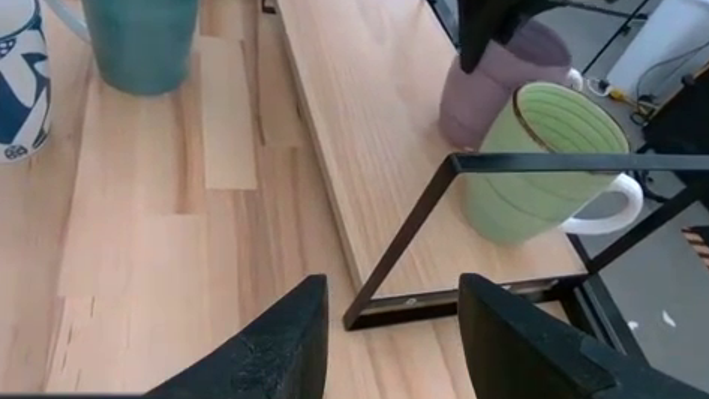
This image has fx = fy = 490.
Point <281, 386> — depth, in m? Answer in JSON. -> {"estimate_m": 0.060}
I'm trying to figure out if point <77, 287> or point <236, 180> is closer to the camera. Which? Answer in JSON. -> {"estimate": "point <77, 287>"}
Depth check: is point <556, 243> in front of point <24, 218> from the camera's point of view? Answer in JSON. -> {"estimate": false}
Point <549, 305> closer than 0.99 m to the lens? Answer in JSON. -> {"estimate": true}
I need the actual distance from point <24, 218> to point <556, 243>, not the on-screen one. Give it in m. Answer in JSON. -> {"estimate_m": 0.400}
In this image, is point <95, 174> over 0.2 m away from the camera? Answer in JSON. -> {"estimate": true}
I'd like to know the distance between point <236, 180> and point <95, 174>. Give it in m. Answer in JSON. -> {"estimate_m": 0.105}
